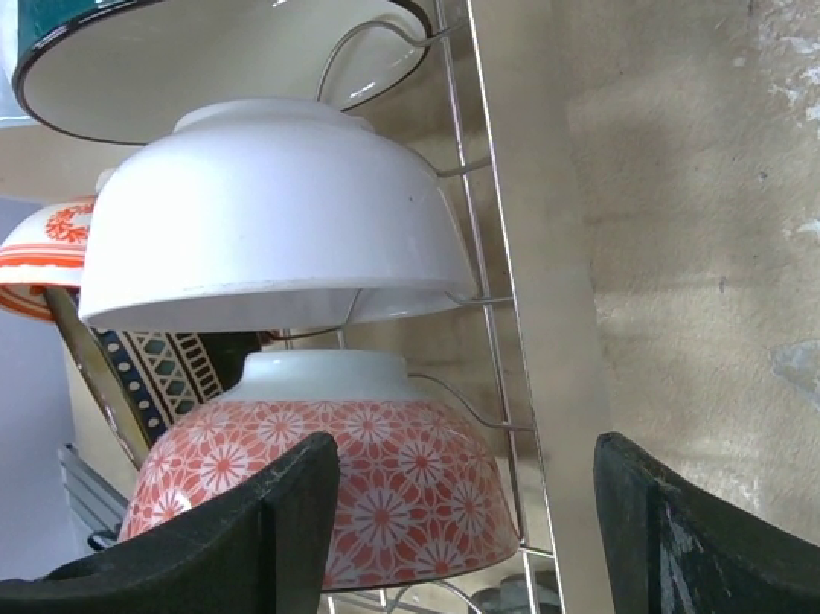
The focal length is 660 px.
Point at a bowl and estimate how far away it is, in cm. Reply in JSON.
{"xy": [273, 220], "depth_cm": 14.9}
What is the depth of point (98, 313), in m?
0.161
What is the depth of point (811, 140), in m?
0.170
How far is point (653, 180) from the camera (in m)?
0.203
